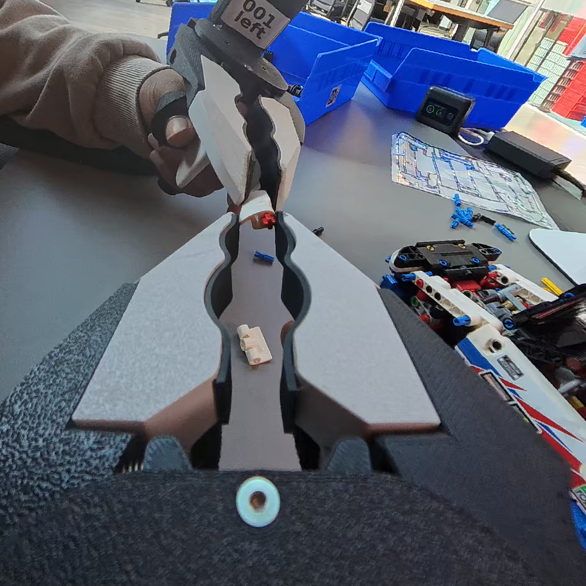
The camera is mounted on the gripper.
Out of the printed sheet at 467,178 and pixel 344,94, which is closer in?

The printed sheet at 467,178

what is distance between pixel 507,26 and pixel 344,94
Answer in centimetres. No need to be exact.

345 cm

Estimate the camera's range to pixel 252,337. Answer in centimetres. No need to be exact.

22 cm

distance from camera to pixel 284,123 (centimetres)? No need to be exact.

21 cm

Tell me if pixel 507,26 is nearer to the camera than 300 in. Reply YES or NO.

YES

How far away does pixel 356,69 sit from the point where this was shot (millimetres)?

544 mm

